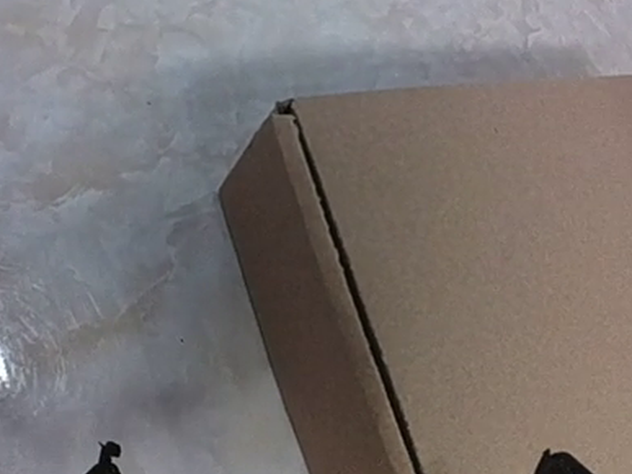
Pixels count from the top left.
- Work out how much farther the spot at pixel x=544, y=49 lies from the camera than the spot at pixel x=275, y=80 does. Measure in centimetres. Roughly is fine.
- 9 centimetres
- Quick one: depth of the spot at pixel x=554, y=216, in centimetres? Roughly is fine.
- 18 centimetres
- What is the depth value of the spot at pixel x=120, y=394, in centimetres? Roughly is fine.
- 17 centimetres
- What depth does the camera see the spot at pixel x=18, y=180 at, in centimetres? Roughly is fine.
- 18 centimetres
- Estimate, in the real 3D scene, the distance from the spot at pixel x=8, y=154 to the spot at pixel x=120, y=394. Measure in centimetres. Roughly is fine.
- 9 centimetres
